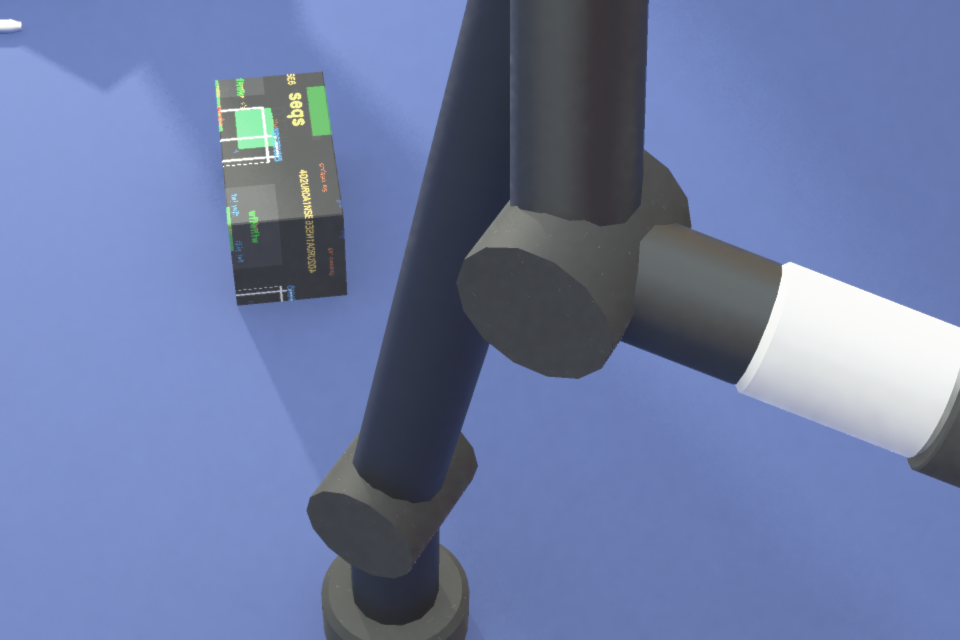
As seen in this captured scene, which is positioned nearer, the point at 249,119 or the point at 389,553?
the point at 389,553

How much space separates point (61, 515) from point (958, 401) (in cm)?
60.1

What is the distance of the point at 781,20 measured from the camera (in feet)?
4.56

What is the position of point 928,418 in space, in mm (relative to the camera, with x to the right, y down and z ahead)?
(156, 34, 651)

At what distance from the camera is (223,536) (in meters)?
1.07

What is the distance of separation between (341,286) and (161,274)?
119 millimetres

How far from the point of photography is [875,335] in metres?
0.65

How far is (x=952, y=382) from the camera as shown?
2.132 ft

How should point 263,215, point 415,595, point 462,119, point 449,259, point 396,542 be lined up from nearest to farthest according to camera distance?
1. point 462,119
2. point 449,259
3. point 396,542
4. point 415,595
5. point 263,215

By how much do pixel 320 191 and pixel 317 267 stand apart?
0.166ft

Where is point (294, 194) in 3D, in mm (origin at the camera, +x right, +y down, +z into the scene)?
(-114, -77, 1153)

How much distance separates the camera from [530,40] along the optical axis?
0.62 metres

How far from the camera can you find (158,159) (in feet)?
4.19

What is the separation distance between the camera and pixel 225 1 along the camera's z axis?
4.560 ft

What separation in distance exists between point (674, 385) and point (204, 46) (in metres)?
0.45

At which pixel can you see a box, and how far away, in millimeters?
[281,188], 1156 millimeters

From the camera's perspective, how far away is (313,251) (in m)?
1.16

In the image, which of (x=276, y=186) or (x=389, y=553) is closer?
(x=389, y=553)
